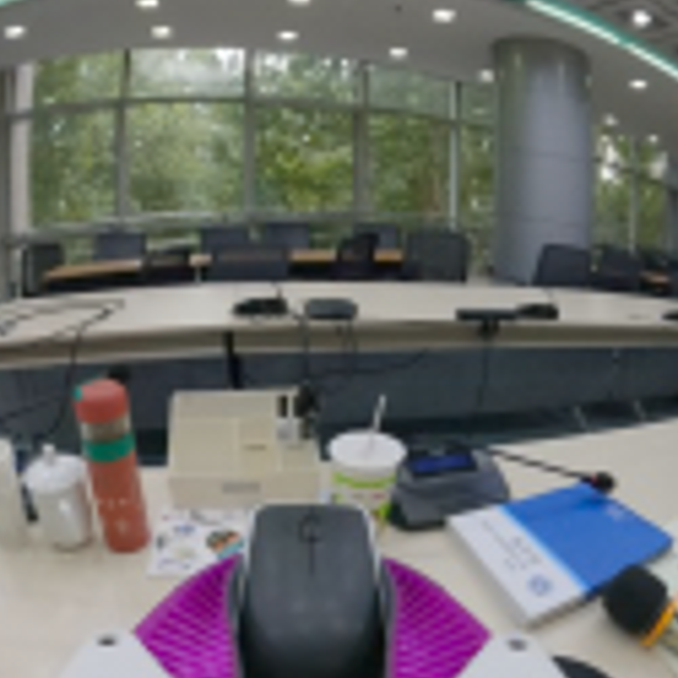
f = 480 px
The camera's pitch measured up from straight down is 74 deg.
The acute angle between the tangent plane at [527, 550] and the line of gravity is 88 deg.
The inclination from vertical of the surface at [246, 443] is 59 deg.
